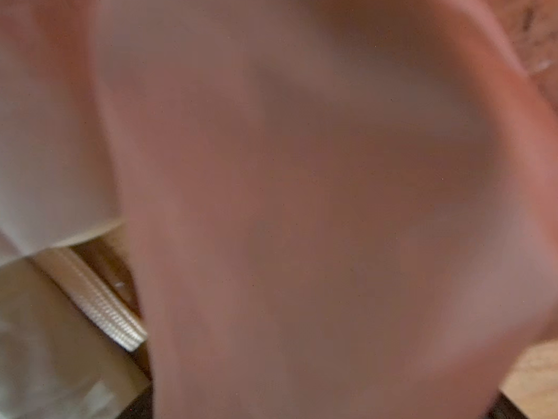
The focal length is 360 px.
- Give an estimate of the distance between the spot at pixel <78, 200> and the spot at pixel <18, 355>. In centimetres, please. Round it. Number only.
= 5
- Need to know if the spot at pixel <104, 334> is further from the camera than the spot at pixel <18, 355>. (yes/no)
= yes
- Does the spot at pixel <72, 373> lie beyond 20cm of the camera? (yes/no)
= no
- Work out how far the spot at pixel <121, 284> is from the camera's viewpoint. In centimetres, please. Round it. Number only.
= 12
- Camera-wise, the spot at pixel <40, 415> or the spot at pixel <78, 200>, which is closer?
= spot at pixel <78, 200>
